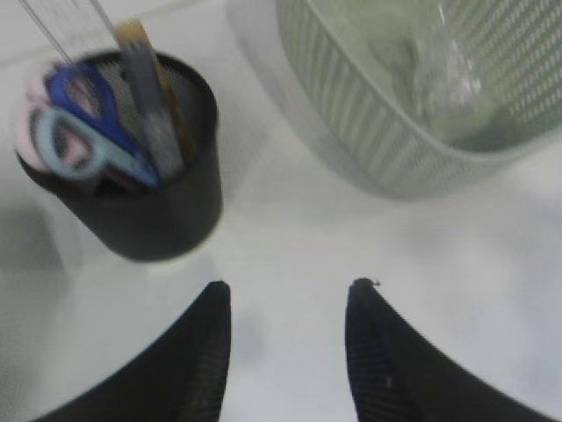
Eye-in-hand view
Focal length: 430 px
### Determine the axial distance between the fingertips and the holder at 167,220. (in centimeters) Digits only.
7.9

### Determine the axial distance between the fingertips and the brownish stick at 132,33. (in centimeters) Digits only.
9.0

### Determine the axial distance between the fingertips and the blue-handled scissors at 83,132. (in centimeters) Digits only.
7.5

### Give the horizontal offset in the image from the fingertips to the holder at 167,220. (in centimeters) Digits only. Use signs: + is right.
-5.5

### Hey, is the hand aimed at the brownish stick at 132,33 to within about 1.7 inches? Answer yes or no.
no

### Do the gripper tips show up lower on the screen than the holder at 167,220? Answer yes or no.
yes

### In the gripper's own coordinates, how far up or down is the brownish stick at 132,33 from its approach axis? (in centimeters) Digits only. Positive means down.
-7.1

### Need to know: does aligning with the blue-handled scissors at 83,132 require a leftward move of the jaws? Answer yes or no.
yes

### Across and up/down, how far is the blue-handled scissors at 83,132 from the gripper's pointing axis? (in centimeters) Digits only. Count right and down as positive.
-8.4, -3.3

